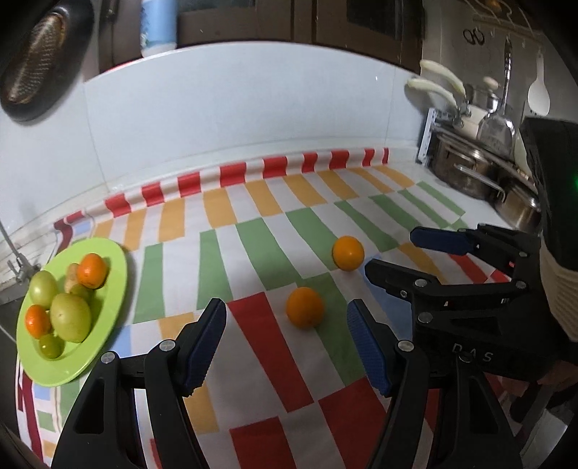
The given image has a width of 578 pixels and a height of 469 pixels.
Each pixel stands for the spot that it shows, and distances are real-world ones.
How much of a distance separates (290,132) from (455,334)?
39.2cm

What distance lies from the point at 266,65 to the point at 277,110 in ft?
0.282

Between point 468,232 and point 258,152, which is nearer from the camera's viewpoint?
point 468,232

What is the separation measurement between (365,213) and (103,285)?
1.195ft

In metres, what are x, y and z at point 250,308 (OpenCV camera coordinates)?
(-0.033, 0.058, 0.193)

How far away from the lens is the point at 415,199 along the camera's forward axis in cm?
34.7

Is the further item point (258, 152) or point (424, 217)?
point (258, 152)

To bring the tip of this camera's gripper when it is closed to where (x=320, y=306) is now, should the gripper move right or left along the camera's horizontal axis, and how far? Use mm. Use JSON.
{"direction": "right", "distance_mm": 28}

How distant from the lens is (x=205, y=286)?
21.0cm

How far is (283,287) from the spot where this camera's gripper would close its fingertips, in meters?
0.082

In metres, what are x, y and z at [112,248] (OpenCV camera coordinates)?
(-0.222, 0.004, 0.220)

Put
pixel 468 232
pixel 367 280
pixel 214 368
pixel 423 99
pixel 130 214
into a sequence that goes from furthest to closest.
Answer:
pixel 423 99 → pixel 130 214 → pixel 367 280 → pixel 214 368 → pixel 468 232

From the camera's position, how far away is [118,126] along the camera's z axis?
234 millimetres

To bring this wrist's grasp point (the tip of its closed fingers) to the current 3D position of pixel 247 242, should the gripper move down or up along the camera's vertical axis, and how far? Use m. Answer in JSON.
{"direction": "up", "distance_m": 0.038}

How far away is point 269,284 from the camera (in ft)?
0.706

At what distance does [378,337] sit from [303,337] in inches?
4.10

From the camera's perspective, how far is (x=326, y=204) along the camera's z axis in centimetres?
32.2

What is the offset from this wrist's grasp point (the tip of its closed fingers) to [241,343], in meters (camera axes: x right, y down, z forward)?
(-0.036, 0.046, 0.037)

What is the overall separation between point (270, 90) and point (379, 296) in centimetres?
34.2

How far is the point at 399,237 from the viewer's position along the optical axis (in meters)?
0.272

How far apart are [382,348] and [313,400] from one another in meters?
0.097

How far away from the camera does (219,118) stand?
30.3 centimetres

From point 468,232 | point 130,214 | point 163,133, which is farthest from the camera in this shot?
point 130,214

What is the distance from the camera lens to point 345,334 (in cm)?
17.5

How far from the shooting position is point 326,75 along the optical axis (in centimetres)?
31.0

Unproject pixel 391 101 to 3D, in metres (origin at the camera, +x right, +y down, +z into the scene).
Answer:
(0.237, -0.326, 0.384)
